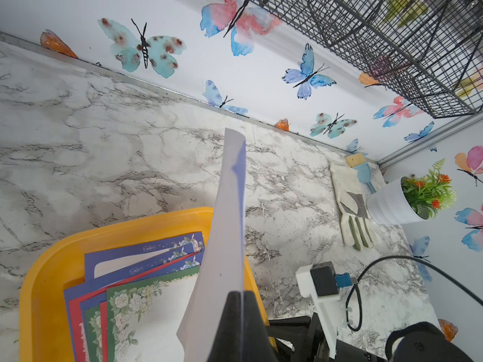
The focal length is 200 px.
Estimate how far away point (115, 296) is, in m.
0.273
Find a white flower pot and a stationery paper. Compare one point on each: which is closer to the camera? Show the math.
White flower pot: at (390, 210), depth ≈ 59.6 cm
Stationery paper: at (146, 304), depth ≈ 29.1 cm
Compare the depths: 29.1 < 59.6
Closer to the camera: stationery paper
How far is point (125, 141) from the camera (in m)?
0.375
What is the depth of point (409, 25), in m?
0.386
